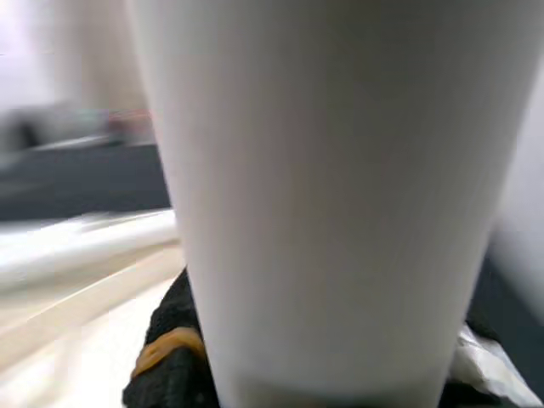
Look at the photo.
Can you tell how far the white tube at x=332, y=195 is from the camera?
4.3 centimeters
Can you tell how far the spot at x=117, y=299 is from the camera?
27.8 centimeters
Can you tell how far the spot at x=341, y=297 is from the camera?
4.9 centimeters
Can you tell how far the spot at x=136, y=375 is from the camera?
6.3 centimeters
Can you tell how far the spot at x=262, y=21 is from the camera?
3.6 centimeters
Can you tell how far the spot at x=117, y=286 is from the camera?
27.7 centimeters
